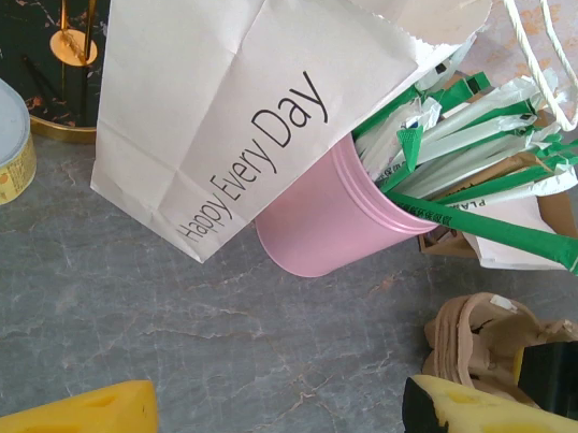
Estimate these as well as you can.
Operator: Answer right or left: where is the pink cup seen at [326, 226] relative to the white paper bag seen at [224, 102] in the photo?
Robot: right
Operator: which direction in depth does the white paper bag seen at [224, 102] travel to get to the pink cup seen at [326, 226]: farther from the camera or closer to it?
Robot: farther
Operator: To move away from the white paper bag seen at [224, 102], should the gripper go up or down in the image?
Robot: down
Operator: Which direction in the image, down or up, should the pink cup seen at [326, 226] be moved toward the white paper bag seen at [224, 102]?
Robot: up
